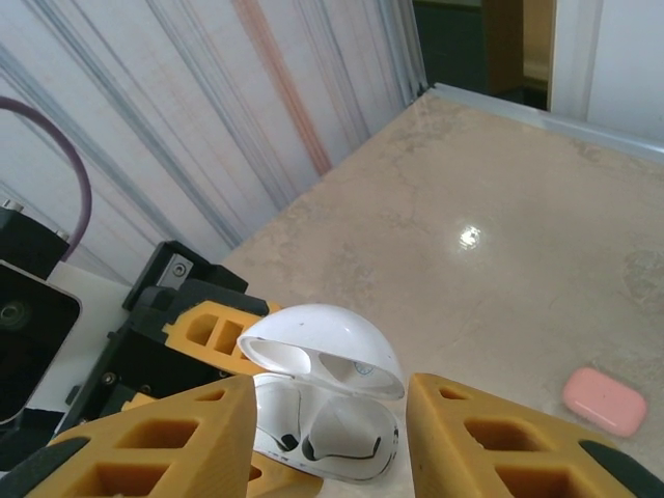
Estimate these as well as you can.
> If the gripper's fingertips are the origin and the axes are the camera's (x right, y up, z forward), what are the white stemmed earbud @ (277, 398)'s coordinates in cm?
(-1.4, -0.6, 1.2)
